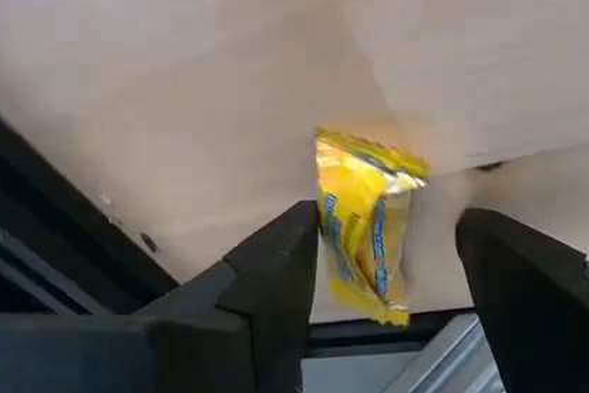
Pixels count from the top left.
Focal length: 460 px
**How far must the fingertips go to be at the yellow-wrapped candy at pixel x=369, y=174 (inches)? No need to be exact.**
1

